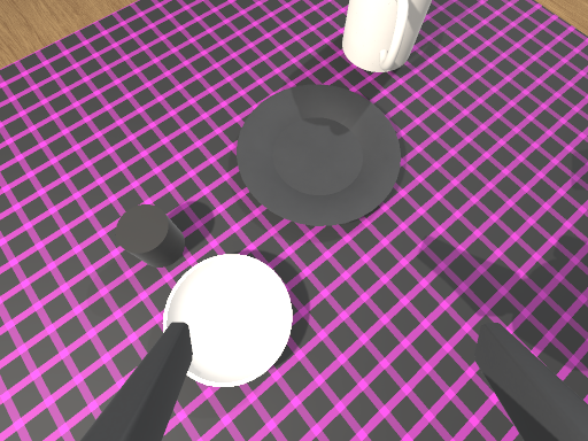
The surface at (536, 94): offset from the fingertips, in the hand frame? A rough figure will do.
The surface at (536, 94) is 0.26 meters to the right, 0.06 meters up and 0.34 meters forward.
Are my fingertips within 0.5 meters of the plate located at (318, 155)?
yes
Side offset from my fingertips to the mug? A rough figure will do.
From here, 0.07 meters to the right.
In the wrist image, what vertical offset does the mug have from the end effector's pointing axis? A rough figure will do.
Just 0.12 meters up.
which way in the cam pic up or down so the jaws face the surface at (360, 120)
Shift up, then it points at the surface at (360, 120).
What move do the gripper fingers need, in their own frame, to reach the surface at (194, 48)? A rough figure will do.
I'd say 0.14 meters to the left, 0.11 meters up and 0.38 meters forward.
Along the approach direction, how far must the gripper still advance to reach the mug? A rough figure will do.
Still 0.32 meters.
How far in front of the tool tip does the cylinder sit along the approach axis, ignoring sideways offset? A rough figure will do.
About 0.17 meters along the axis.
